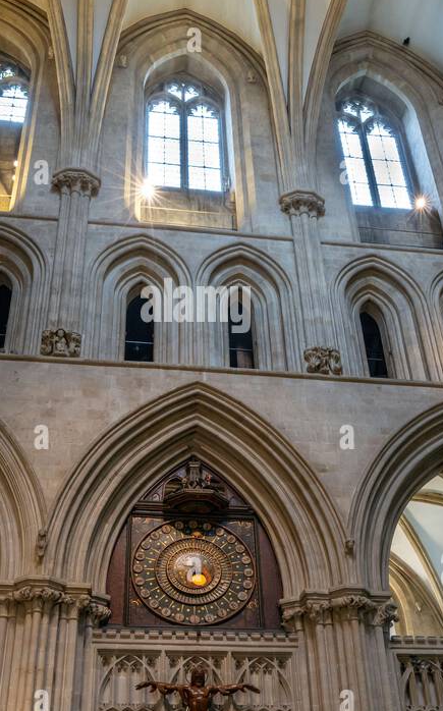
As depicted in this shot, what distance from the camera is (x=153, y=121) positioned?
51.6 ft

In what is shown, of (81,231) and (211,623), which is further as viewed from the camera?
(81,231)

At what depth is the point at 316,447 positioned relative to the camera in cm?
1102

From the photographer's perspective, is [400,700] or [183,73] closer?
[400,700]

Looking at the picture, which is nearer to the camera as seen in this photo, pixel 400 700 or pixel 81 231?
pixel 400 700

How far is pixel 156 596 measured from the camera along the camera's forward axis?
10.2m

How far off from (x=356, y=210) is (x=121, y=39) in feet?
19.6

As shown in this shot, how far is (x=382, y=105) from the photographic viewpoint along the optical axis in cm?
1717

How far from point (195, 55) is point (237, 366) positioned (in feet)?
25.4

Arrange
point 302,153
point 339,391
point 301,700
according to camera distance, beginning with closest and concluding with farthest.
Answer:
point 301,700 < point 339,391 < point 302,153

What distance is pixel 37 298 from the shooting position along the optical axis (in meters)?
12.0

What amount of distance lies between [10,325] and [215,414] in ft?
11.3

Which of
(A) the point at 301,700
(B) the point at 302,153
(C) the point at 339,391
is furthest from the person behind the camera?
(B) the point at 302,153

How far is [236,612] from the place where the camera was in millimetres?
10249

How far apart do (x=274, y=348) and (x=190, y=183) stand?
428 cm

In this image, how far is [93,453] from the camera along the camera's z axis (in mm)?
10335

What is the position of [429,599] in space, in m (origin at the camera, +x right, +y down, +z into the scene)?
(4.99, 5.87, 19.04)

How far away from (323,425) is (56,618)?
4498mm

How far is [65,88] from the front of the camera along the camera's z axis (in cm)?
1420

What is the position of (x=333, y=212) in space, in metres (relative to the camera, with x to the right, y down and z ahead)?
(2.02, -2.59, 14.22)

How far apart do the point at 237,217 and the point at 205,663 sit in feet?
25.4

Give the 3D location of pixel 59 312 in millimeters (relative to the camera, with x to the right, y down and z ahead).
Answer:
(-2424, -652, 11618)

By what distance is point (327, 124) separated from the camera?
1573 cm
